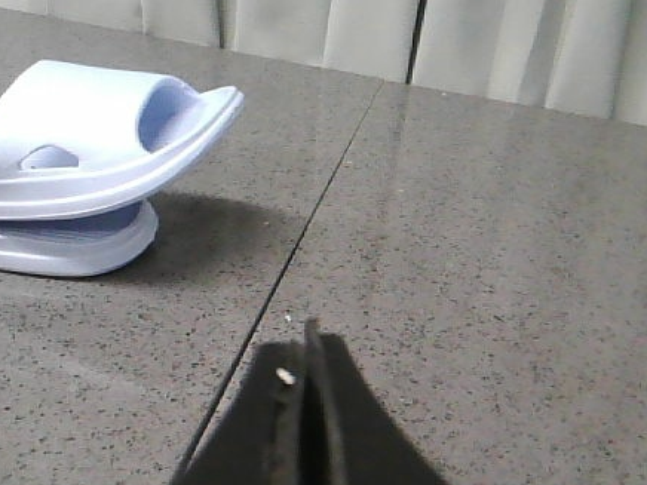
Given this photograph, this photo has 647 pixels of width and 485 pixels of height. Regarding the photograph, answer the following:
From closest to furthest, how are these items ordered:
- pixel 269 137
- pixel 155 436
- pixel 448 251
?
1. pixel 155 436
2. pixel 448 251
3. pixel 269 137

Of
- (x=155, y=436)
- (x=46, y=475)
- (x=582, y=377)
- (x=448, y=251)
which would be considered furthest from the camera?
(x=448, y=251)

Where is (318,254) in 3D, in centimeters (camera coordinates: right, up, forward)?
(-0.3, -0.7, 44.6)

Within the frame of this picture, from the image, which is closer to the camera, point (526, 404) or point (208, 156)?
point (526, 404)

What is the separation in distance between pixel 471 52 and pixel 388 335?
40.4 cm

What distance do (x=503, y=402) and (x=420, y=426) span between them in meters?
0.05

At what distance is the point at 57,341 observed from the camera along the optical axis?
0.35 meters

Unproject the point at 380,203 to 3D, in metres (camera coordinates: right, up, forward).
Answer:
(0.040, 0.027, 0.510)

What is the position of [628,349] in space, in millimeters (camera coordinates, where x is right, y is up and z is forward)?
(163, -56, 407)

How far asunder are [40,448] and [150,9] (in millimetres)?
558

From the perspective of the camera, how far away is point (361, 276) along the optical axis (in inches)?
17.00

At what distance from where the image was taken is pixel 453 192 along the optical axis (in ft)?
1.76

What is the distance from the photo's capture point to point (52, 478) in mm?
292

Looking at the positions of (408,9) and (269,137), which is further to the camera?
(408,9)

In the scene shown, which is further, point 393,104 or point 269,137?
point 393,104

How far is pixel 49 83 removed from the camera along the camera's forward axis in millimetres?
380

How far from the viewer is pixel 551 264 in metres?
0.47

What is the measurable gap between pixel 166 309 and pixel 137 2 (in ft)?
1.58

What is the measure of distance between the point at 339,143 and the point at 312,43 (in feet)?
0.65

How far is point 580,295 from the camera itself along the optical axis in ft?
1.46

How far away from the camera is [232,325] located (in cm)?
38.0

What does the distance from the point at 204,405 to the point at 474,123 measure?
41.4 cm

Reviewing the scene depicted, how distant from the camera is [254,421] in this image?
88mm
